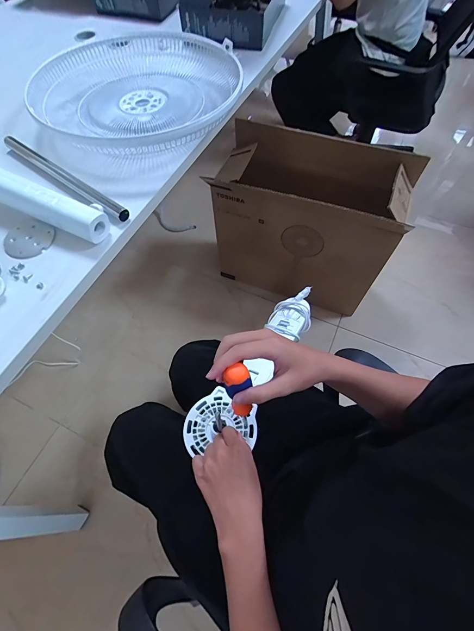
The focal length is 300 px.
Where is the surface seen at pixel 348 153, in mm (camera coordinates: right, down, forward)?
(319, -463, 867)

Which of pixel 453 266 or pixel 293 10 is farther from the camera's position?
pixel 453 266

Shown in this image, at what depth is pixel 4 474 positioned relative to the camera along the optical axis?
1012 millimetres

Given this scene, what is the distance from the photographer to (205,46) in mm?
693

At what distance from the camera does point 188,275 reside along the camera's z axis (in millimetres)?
1406

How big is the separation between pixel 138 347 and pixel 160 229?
63.3 cm

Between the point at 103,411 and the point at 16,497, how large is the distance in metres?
0.346

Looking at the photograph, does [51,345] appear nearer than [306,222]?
No

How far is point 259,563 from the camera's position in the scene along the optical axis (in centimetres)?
34.1

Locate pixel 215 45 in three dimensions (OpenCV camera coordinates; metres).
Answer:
(-0.048, -0.601, 0.675)

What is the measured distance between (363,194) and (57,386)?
1.264 metres

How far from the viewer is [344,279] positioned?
1099 mm

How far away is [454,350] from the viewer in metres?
1.228

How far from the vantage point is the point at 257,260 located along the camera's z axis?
1.185 metres

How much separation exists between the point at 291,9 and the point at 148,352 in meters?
1.164

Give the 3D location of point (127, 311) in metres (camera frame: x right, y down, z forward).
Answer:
(-0.458, -0.015, 1.271)

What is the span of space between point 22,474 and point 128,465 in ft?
2.287

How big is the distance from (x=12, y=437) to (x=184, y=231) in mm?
1084

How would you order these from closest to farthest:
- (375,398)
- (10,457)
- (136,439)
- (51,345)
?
(375,398) → (136,439) → (10,457) → (51,345)

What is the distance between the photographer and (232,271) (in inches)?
51.15

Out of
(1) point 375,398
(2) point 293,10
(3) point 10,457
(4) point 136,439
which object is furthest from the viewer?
(3) point 10,457

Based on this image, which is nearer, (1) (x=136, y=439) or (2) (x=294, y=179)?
(1) (x=136, y=439)

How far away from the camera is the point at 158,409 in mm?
667
